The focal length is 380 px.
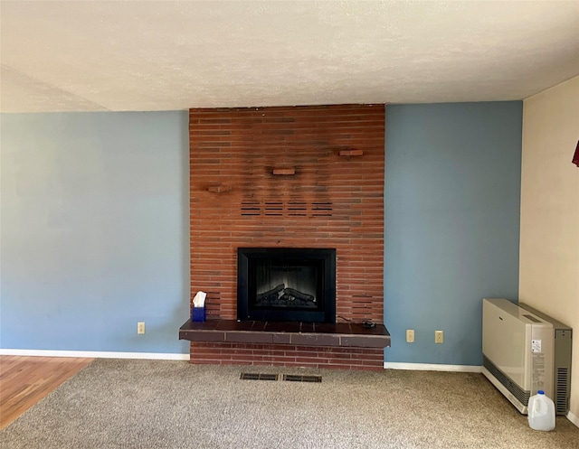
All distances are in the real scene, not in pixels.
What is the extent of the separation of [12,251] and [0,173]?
0.76 metres

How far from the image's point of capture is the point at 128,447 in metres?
2.24

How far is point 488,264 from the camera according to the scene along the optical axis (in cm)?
325

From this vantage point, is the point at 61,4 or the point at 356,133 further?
the point at 356,133

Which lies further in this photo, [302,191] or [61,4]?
[302,191]

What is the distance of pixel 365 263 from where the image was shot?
10.8 ft

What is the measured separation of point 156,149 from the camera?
3508 millimetres

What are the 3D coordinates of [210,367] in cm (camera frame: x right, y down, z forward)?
(-71, 127, 337)

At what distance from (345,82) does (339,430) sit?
2321 mm

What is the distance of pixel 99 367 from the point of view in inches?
133

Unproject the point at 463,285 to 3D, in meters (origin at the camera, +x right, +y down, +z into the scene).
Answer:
(1.52, 0.53, 3.29)

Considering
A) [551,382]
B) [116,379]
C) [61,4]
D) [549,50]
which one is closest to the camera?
[61,4]

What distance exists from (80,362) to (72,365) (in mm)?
71

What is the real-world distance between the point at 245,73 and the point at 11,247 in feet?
9.66

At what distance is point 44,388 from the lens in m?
3.00

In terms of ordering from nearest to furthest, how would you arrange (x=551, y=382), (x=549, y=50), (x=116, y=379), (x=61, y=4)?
(x=61, y=4) < (x=549, y=50) < (x=551, y=382) < (x=116, y=379)

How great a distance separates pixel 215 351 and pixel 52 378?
136 cm

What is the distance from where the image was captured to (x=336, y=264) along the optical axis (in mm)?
3312

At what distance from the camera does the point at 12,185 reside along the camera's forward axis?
3617 millimetres

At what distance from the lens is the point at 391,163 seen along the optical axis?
10.9 ft

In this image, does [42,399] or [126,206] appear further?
[126,206]

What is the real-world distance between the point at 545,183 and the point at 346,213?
151cm

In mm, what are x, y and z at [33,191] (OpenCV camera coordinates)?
(-2440, -311, 3605)
